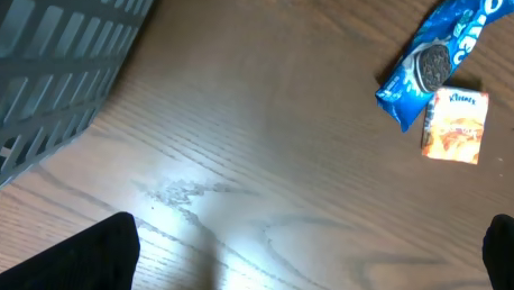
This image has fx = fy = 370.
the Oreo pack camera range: 349 mm
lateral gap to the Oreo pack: 139 mm right
